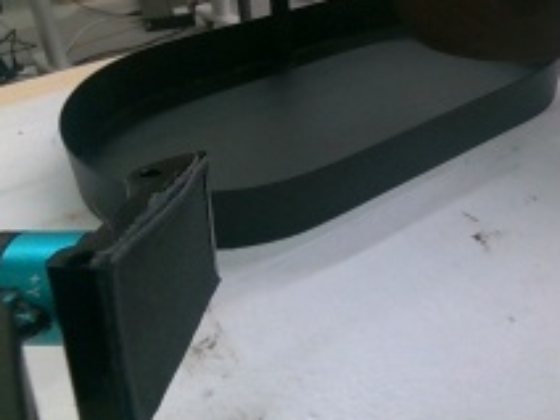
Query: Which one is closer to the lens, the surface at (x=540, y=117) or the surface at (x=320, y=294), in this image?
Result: The surface at (x=320, y=294).
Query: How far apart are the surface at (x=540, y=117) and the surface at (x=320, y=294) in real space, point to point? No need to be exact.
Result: About 18cm.
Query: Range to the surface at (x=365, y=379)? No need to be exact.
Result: About 19cm.
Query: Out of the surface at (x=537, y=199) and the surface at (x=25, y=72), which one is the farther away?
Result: The surface at (x=25, y=72).
